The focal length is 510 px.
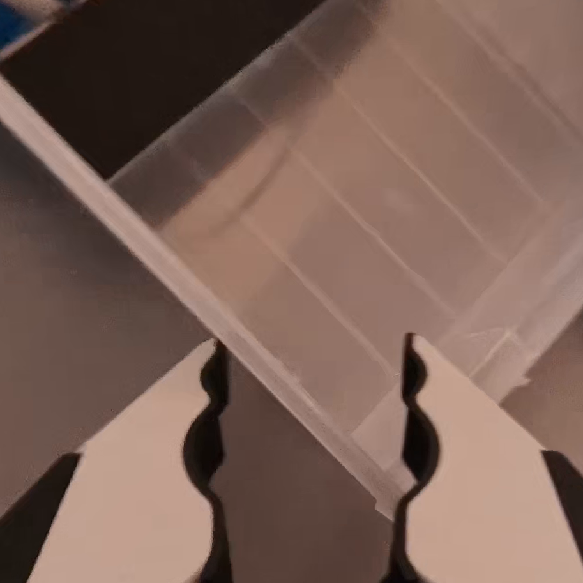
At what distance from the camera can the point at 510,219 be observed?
0.230 metres

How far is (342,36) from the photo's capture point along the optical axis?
0.237m

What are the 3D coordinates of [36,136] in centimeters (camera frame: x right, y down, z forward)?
(-4.9, -2.8, 11.2)

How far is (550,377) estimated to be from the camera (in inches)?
8.54

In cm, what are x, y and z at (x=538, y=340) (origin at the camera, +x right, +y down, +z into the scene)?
(9.7, 2.1, 19.5)

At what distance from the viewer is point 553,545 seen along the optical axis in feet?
0.219

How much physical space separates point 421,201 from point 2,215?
6.32 inches

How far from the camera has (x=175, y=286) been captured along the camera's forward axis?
0.114 m

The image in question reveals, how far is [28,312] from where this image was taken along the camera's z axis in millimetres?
190

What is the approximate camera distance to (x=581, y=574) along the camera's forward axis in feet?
0.204

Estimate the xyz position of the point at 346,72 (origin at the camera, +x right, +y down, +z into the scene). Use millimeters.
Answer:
(25, -87, 234)

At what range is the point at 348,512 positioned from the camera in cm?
18.8

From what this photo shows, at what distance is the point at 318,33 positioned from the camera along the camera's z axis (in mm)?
236
